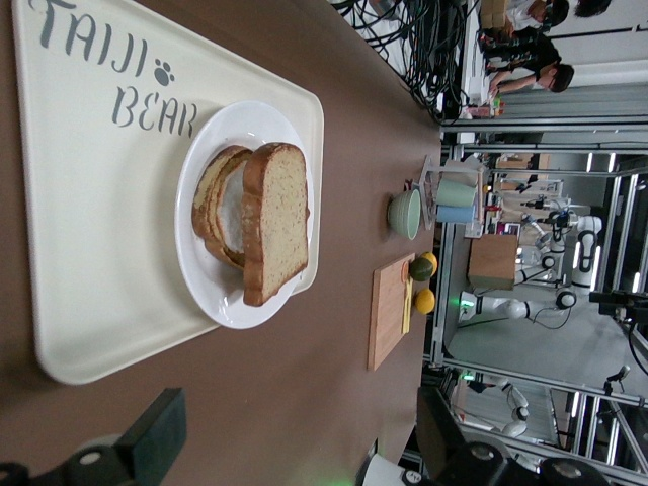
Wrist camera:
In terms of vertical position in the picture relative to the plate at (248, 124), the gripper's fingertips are further down.
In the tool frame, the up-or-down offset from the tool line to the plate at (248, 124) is 17 centimetres up.
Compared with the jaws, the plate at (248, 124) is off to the left.
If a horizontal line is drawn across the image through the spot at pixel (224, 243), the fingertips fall below it.
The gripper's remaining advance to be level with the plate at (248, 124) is 25 centimetres.
